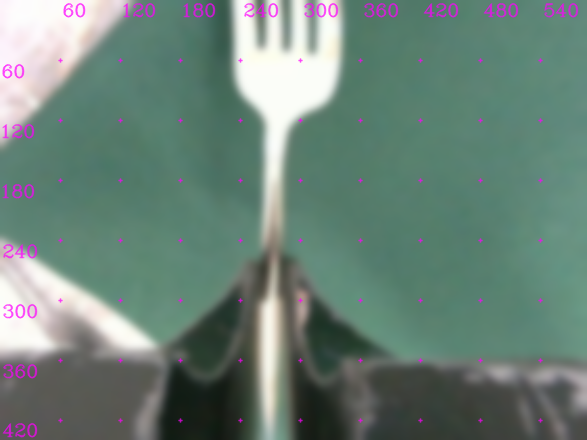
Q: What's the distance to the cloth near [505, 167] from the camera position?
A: About 147 millimeters
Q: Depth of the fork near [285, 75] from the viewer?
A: About 113 millimeters
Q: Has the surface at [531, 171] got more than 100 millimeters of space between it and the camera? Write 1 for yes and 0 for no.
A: 1
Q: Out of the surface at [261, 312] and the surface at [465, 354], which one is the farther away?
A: The surface at [465, 354]
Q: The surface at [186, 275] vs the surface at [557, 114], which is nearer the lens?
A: The surface at [557, 114]
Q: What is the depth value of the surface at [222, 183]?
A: About 158 millimeters
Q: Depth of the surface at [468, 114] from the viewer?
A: About 139 millimeters
